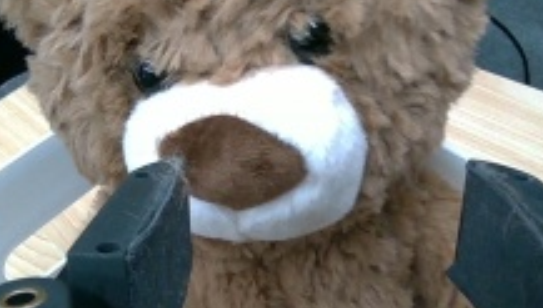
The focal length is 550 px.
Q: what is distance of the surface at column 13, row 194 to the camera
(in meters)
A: about 0.225 m
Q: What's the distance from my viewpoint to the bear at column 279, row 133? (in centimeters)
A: about 12.3 cm
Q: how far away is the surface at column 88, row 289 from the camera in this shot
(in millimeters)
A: about 72 mm
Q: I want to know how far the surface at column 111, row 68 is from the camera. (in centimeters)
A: about 14.0 cm
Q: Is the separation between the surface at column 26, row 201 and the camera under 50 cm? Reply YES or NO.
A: YES
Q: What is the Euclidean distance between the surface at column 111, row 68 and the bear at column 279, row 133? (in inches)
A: about 1.9 in
